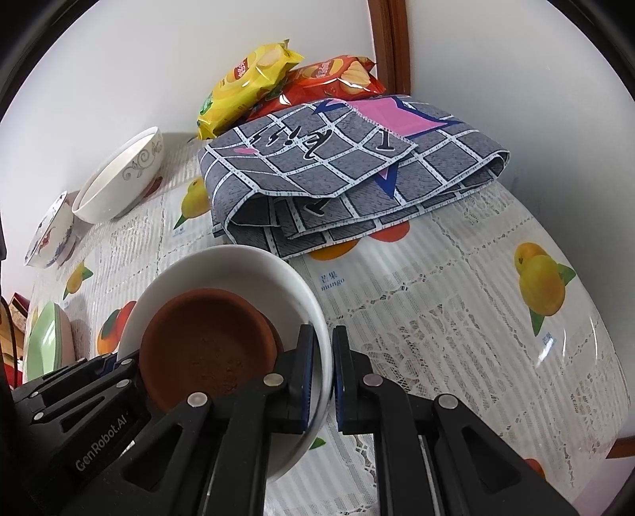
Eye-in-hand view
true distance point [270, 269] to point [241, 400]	6.8 cm
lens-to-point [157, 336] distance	10.2 cm
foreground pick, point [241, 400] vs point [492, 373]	Point [241, 400]
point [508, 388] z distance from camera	10.8 cm
